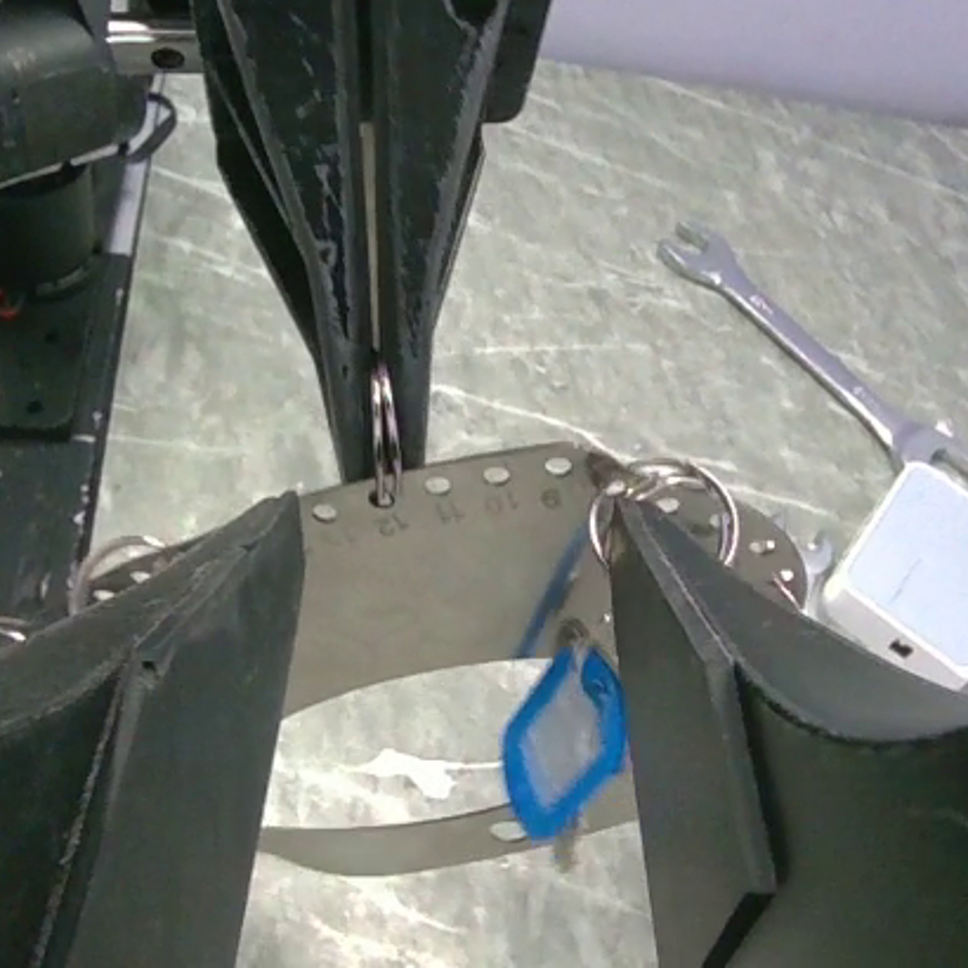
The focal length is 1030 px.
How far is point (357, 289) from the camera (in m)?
0.15
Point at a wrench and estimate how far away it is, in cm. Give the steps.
Location: (697, 253)
Edges: (675, 236), (936, 462)
Apparent size = √((936 - 675)² + (462 - 236)²) = 345 px
True size ≈ 19.8 cm
Depth = focal length · true size / apparent size = 1030 · 19.8 / 345 = 59.1 cm
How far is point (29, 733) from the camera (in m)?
0.07
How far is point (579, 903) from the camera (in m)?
0.35
